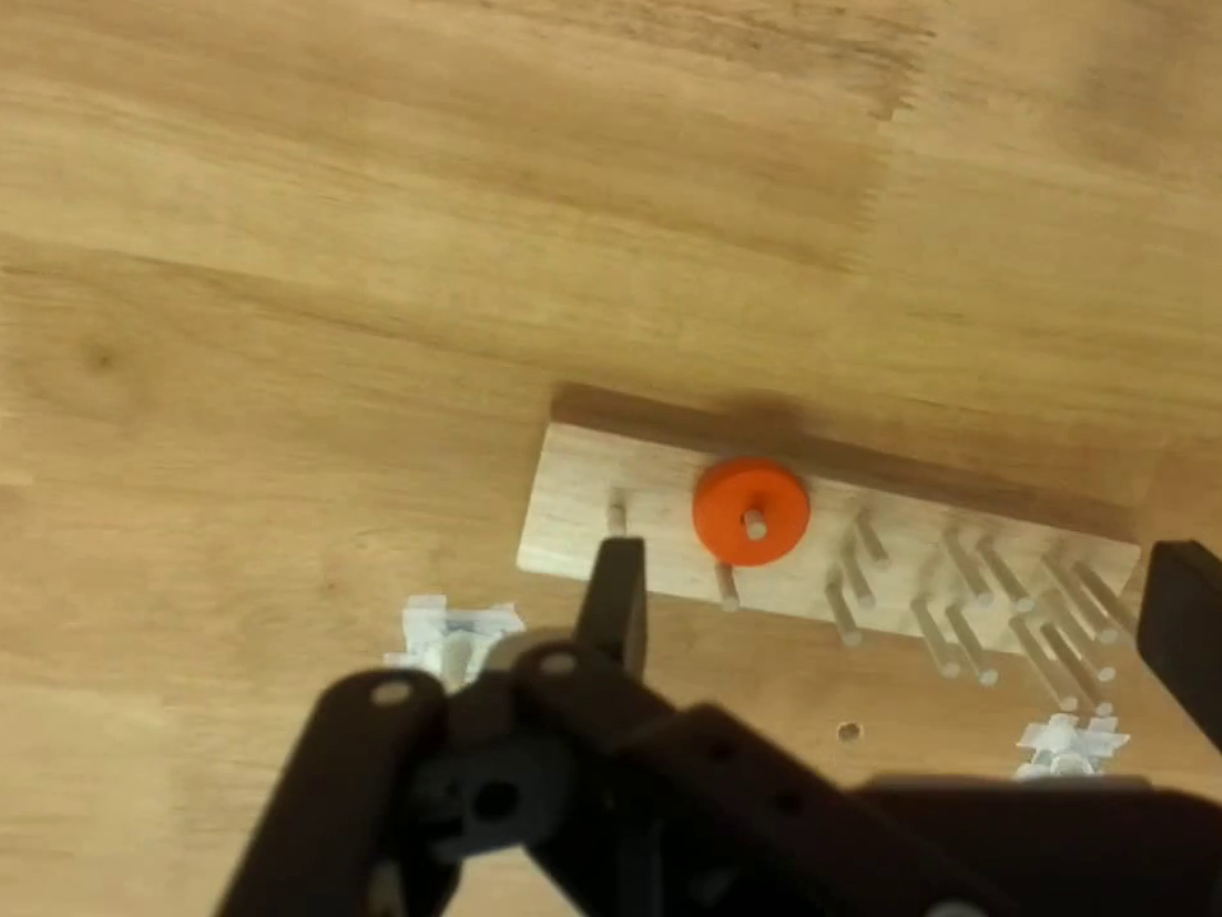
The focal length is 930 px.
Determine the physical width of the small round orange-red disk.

About 3.5 cm.

